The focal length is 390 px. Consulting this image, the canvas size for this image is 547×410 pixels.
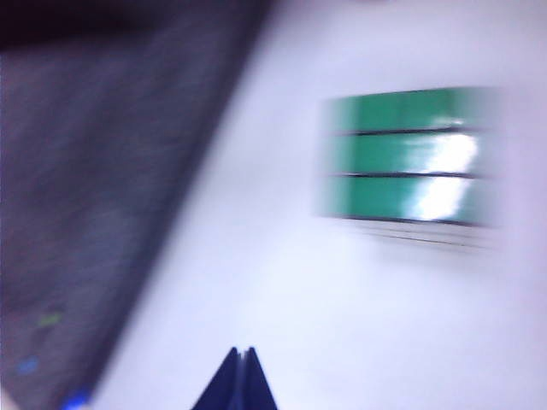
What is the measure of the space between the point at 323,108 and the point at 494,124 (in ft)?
0.323

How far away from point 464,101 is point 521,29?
0.323ft

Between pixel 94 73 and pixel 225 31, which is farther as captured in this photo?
pixel 94 73

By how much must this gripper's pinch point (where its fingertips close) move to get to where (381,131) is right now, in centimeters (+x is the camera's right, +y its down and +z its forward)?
(5.3, -6.8, 7.1)

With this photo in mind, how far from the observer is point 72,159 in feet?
1.017

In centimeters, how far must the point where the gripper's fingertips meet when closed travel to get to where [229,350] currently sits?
14.9

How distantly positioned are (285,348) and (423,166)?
5.05 inches

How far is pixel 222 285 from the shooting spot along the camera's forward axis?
249mm

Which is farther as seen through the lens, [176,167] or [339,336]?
[176,167]

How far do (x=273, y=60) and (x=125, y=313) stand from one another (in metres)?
0.203

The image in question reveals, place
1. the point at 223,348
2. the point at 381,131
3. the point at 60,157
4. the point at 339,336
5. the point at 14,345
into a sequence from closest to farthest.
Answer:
1. the point at 381,131
2. the point at 339,336
3. the point at 223,348
4. the point at 14,345
5. the point at 60,157

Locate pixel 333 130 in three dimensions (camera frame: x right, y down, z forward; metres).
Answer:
(0.035, -0.046, 0.245)

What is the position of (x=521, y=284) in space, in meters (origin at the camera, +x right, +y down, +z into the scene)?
(0.113, 0.038, 0.182)

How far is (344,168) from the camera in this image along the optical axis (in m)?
0.171

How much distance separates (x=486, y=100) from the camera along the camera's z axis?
0.691 feet

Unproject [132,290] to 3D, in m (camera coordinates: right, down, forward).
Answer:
(-0.096, 0.057, 0.257)

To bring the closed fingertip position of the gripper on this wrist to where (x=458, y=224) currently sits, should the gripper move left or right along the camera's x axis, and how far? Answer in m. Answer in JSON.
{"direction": "right", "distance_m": 0.076}

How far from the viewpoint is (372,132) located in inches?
6.63

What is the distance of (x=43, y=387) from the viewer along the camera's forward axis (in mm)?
254

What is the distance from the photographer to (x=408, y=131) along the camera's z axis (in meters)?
0.162

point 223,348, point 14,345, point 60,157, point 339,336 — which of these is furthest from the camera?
point 60,157

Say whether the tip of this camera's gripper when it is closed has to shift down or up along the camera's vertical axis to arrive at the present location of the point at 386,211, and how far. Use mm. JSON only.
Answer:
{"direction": "up", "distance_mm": 34}

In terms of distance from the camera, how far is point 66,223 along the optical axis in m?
0.292

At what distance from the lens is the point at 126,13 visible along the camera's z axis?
6.92 inches

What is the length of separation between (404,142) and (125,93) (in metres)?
0.232

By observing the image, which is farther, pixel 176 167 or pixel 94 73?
pixel 94 73

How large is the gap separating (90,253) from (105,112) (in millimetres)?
113
